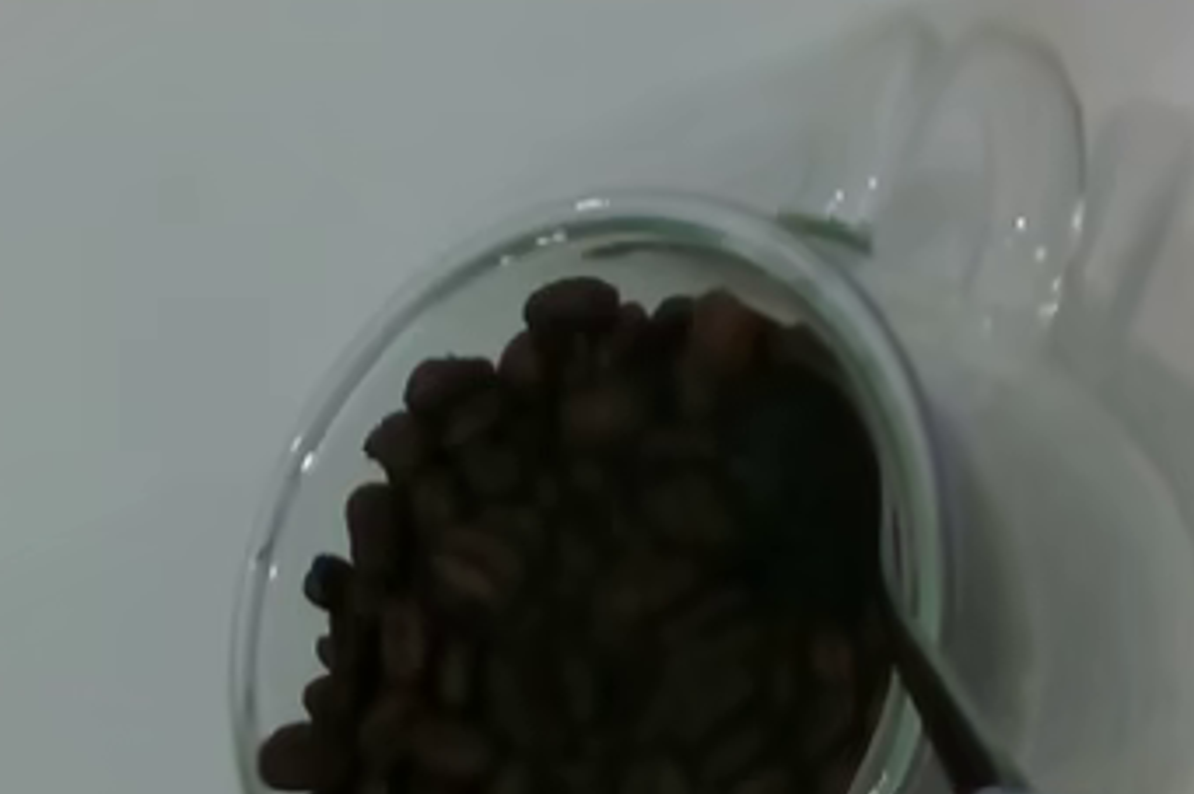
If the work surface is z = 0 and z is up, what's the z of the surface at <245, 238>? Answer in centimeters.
The surface at <245, 238> is 0.0 centimetres above the work surface.

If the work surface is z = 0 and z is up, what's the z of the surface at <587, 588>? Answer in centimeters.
Measured up from the work surface, the surface at <587, 588> is at 7.1 centimetres.

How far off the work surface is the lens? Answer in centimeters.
The camera is 24.5 centimetres above the work surface.

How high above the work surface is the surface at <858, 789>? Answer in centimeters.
The surface at <858, 789> is 7.3 centimetres above the work surface.

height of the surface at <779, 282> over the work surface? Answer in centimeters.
Measured up from the work surface, the surface at <779, 282> is at 6.9 centimetres.

